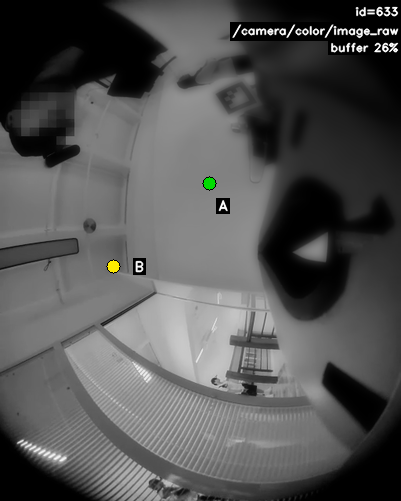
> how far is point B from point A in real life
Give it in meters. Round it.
2.5
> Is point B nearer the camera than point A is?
No.
